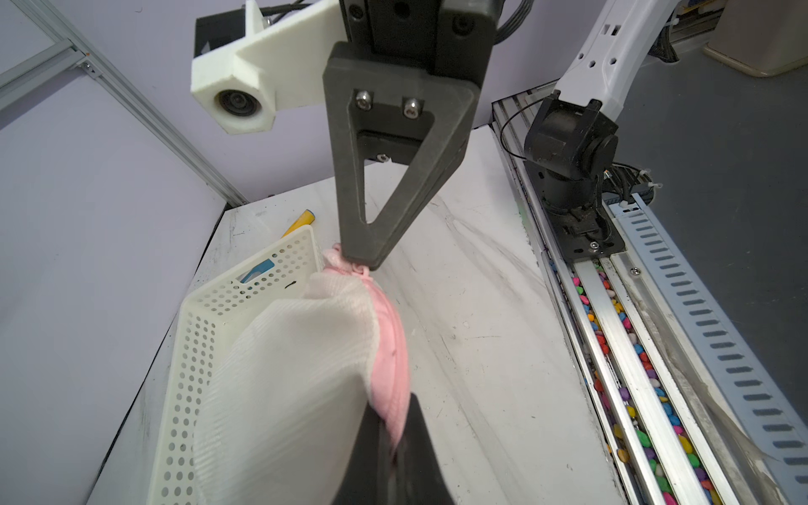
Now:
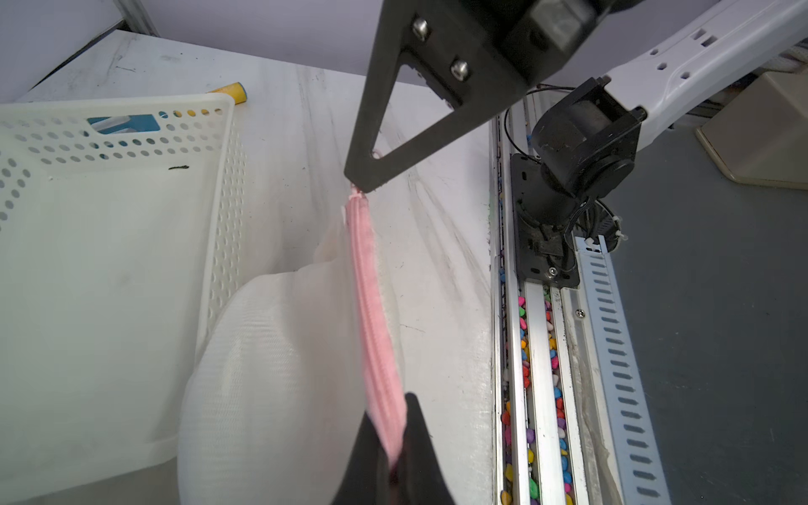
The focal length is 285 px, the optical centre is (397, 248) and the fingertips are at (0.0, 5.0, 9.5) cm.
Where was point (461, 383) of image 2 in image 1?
[545, 367]
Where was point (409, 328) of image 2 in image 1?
[486, 338]
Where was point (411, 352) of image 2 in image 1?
[493, 356]
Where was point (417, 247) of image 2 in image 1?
[471, 271]
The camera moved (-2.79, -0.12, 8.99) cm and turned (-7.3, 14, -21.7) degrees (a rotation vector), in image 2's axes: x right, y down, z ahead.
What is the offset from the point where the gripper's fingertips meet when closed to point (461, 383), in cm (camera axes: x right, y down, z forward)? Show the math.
Same point in image 1: (545, 367)
Lens distortion: small, but non-square pixels can throw off triangulation
Depth by eye ≈ 27.7 cm
Right of the camera ≈ 6.3 cm
Down from the camera ≈ 12.3 cm
Offset = (right, down, depth) - fingertips = (6.3, 12.3, 27.7) - (0.0, 5.0, 9.5) = (6.3, 7.3, 18.2) cm
Between the fingers? no
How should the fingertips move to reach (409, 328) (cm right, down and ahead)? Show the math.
Same point in image 1: (486, 338)
Lens distortion: small, but non-square pixels can throw off triangulation
Depth by eye ≈ 29.8 cm
Right of the camera ≈ 1.2 cm
Down from the camera ≈ 7.9 cm
Offset = (right, down, depth) - fingertips = (1.2, 7.9, 29.8) - (0.0, 5.0, 9.5) = (1.2, 2.9, 20.3) cm
Between the fingers? no
